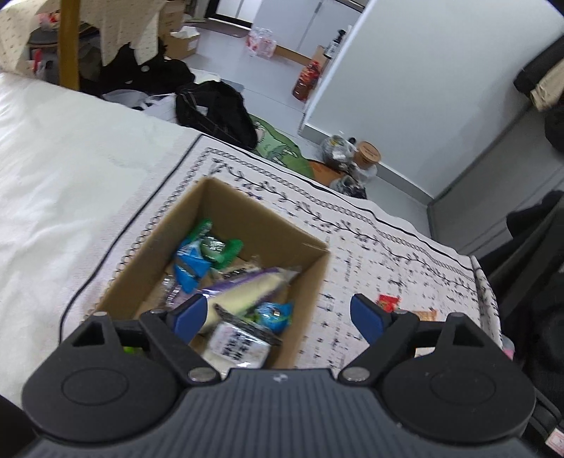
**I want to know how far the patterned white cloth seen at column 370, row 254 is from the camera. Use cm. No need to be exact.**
39

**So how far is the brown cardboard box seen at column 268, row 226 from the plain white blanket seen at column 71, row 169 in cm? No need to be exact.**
31

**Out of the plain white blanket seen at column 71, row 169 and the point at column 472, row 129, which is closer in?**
plain white blanket seen at column 71, row 169

